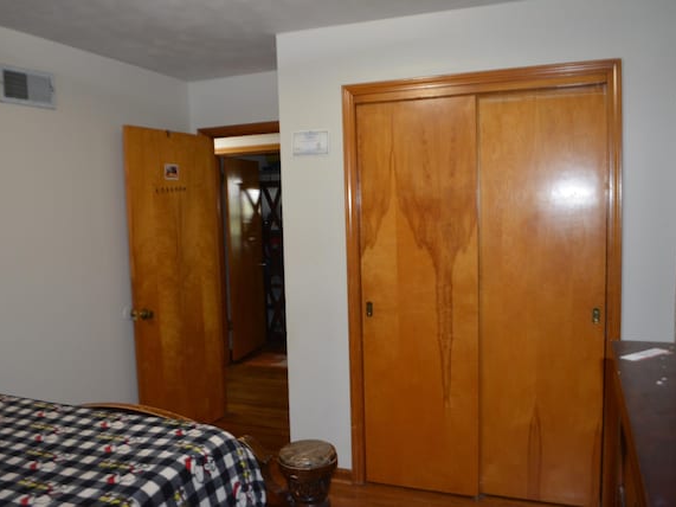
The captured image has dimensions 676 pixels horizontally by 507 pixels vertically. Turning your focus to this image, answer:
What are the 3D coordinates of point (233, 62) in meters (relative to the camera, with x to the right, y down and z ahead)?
(-0.67, -1.22, 3.27)

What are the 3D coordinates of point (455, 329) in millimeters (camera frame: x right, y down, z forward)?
(611, 398, 2663)

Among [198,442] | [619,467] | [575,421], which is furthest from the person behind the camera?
[575,421]

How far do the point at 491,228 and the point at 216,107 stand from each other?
2.22m

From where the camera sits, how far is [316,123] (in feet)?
9.21

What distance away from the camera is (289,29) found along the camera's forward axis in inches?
108

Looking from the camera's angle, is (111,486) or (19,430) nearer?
(111,486)

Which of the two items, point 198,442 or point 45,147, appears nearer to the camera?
point 198,442

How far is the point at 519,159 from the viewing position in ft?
8.35

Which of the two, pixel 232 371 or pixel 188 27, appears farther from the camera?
pixel 232 371

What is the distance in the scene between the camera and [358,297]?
2.80 metres

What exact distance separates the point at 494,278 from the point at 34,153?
8.13 feet

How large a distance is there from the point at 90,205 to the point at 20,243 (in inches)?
19.3

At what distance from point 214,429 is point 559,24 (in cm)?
232

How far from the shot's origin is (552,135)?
249 centimetres

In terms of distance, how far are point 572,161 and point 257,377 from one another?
11.5 ft

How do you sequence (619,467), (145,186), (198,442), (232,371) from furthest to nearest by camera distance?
(232,371) > (145,186) > (198,442) > (619,467)

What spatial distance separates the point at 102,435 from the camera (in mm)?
1691

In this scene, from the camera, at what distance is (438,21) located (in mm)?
2563

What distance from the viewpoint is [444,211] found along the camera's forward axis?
8.68ft

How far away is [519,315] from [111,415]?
1.91 m

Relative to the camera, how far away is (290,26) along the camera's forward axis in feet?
8.85

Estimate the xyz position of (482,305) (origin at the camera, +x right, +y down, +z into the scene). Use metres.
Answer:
(0.75, 0.27, 2.66)
